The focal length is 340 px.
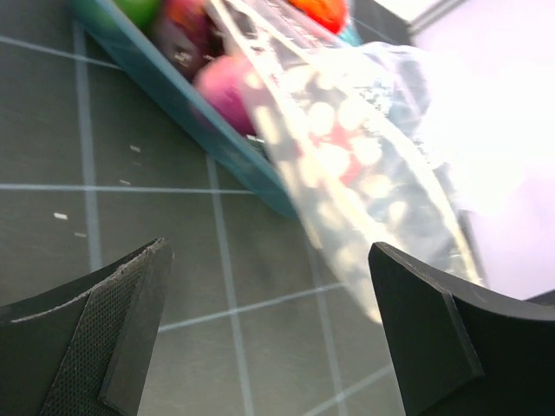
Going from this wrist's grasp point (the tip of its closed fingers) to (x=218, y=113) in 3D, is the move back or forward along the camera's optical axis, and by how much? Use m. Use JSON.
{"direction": "forward", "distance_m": 0.094}

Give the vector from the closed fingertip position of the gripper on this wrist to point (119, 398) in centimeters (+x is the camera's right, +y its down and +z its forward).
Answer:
(-4.3, 3.7, -5.1)

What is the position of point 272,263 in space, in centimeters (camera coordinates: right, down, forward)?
(-0.5, 5.2, 33.2)

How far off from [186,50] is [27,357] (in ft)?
0.778

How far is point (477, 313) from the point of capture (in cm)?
7.2

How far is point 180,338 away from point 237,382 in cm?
6.2

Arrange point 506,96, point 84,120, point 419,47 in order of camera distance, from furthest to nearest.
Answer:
point 419,47 → point 506,96 → point 84,120

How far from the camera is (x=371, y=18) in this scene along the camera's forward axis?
646 millimetres

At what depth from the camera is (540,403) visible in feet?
0.197

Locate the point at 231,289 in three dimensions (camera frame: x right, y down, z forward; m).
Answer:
(-0.041, 0.069, 0.296)

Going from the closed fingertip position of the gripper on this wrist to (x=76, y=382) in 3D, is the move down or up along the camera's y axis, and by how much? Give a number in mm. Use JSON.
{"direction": "down", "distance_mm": 22}

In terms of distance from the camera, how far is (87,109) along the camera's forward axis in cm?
25.7

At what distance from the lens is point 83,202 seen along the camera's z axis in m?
0.238

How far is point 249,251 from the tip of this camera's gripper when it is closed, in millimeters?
172

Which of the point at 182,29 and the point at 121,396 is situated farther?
the point at 182,29

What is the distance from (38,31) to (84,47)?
1.18 inches

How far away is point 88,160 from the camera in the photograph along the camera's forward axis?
24.8cm

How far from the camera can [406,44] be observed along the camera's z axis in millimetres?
728

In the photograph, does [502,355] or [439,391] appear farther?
[439,391]

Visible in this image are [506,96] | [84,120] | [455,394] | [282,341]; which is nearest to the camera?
[455,394]

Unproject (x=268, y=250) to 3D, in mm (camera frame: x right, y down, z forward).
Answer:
(-10, 40, 333)

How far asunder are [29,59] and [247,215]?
8.10 inches

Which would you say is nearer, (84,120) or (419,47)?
(84,120)

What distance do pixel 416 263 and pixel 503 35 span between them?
770mm

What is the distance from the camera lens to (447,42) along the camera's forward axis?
0.743 meters

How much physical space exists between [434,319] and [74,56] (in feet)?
0.992

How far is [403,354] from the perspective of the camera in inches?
4.46
